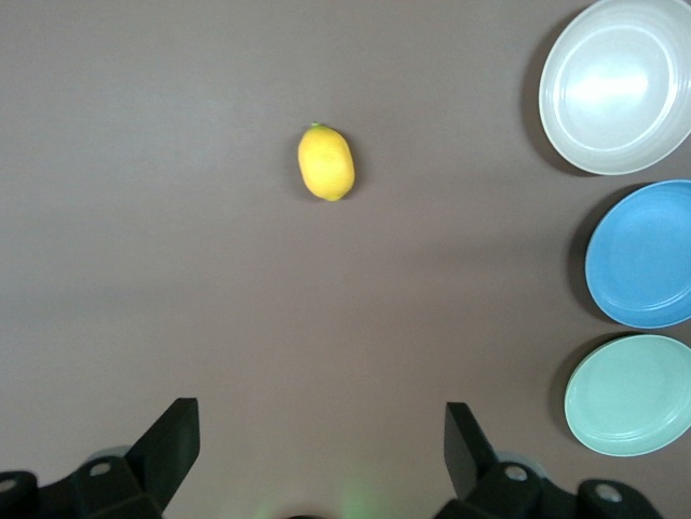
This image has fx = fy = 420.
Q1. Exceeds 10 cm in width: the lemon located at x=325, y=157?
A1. no

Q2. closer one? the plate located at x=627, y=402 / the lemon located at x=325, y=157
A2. lemon

